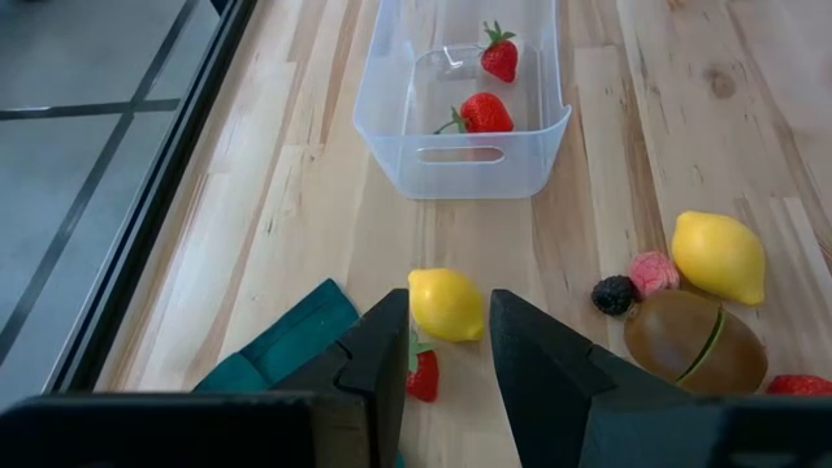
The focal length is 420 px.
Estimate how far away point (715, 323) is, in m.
0.215
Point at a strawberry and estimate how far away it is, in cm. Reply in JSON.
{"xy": [498, 60], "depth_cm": 36.5}
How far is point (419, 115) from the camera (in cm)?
38.0
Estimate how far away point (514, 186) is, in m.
0.313
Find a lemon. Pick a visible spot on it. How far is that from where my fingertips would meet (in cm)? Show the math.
Where the fingertips would meet: at (458, 311), depth ≈ 11.0 cm
Lemon: at (446, 299), depth ≈ 26.1 cm
Forward = object depth - fingertip depth = 26.1 - 11.0 = 15.1 cm
Right of the fingertips ≈ 0.7 cm
Down from the fingertips ≈ 1.9 cm
Total distance = sqrt(forward^2 + right^2 + down^2) = sqrt(15.1^2 + 0.7^2 + 1.9^2) = 15.2 cm
